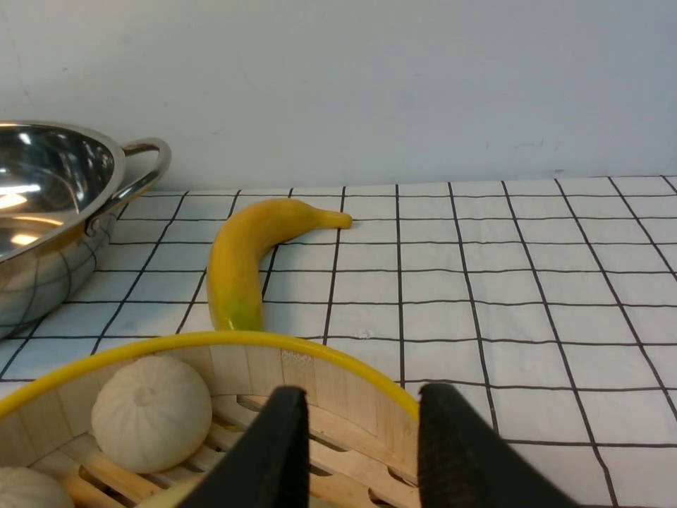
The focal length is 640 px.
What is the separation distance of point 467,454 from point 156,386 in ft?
0.694

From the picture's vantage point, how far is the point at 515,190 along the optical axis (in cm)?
56.3

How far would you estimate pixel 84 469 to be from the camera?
290mm

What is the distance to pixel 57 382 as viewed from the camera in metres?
0.284

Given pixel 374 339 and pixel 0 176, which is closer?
pixel 374 339

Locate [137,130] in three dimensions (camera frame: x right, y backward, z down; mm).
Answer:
(-179, -573, -110)

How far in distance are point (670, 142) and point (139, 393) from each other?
49.4 cm

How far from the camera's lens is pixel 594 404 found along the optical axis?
1.119ft

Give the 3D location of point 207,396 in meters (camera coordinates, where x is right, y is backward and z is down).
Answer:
(-0.060, -0.293, 0.065)

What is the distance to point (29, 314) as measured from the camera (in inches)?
15.79

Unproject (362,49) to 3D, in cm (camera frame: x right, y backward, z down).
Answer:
(2.0, -52.1, -16.5)

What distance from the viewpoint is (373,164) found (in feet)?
1.904

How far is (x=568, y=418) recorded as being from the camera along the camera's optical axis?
1.095 ft

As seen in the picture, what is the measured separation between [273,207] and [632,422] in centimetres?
28.7

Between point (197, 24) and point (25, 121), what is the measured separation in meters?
0.163

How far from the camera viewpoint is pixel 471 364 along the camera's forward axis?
1.218 ft

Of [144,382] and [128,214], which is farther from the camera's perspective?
[128,214]

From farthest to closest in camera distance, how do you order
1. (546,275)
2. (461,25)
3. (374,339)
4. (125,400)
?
(461,25) → (546,275) → (374,339) → (125,400)

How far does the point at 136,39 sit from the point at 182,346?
325 millimetres

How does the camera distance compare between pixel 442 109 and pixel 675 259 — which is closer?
pixel 675 259

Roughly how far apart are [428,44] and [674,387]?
0.314 metres

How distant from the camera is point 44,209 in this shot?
0.531m

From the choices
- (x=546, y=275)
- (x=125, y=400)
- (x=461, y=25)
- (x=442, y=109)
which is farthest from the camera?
(x=442, y=109)
